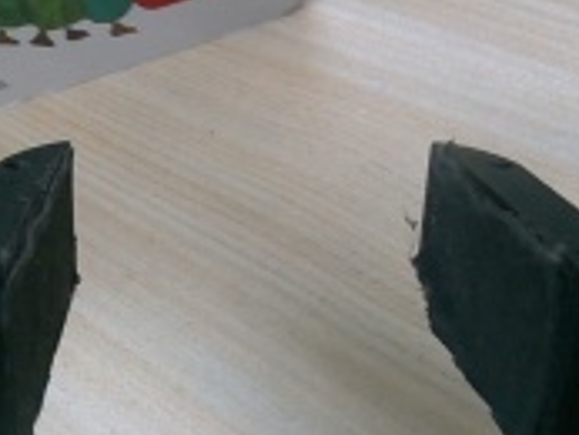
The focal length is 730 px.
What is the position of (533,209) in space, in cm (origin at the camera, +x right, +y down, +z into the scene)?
(2.5, -0.1, 8.0)

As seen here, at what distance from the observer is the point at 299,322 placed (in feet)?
0.535

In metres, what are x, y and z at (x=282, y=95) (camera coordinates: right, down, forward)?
(-0.002, -0.031, 0.182)

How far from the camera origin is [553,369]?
7.5 cm

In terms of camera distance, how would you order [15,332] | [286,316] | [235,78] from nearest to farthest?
[15,332] < [286,316] < [235,78]

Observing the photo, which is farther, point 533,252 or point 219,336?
point 219,336

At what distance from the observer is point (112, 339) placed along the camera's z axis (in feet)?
0.564

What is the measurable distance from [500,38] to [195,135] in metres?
0.076

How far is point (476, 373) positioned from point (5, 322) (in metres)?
0.054

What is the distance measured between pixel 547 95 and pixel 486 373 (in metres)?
0.096

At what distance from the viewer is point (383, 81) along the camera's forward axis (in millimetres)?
176

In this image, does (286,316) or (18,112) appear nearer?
(286,316)

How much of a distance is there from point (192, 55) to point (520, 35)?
0.081 m

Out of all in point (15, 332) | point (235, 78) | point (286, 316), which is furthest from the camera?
point (235, 78)

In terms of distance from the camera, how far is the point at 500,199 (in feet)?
0.271

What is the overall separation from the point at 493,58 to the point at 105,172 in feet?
0.324

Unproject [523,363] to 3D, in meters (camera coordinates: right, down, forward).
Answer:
(0.023, 0.014, 0.079)

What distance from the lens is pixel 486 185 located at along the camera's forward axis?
85 mm

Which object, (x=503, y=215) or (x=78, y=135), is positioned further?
(x=78, y=135)

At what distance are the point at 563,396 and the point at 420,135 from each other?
0.101 m

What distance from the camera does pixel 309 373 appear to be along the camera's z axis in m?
0.159

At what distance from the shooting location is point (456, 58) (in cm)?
17.4

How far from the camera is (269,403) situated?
0.159 m
